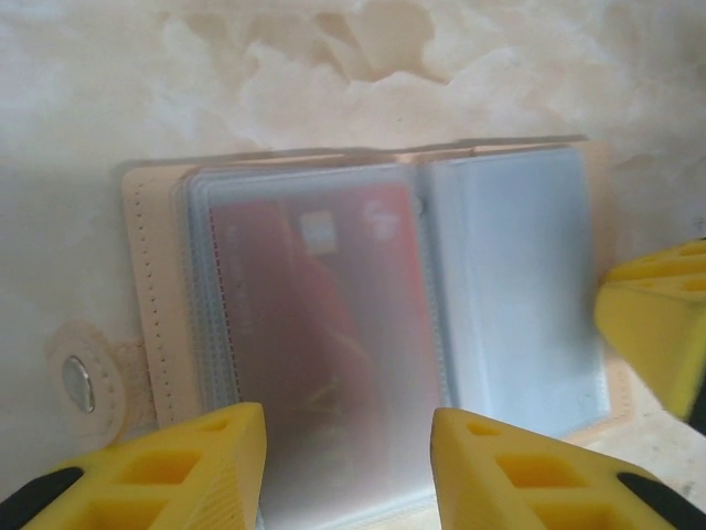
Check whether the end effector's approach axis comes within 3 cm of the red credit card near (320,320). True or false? true
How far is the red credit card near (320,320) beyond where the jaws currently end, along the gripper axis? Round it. Around 1 in forward.
